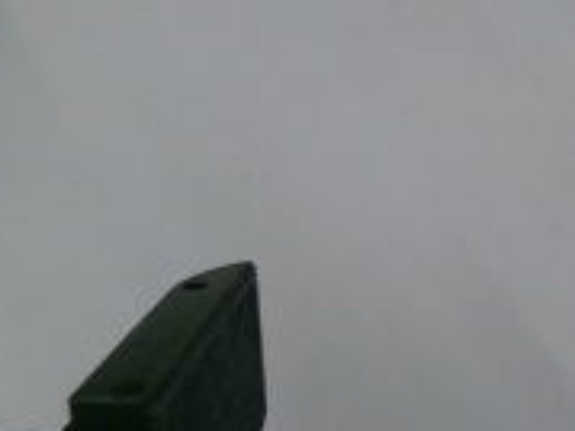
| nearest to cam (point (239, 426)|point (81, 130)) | Point (239, 426) |
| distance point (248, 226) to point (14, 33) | 9cm |
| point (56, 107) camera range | 21cm |
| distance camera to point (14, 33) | 23cm |
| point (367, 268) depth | 20cm |
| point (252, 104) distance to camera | 23cm |
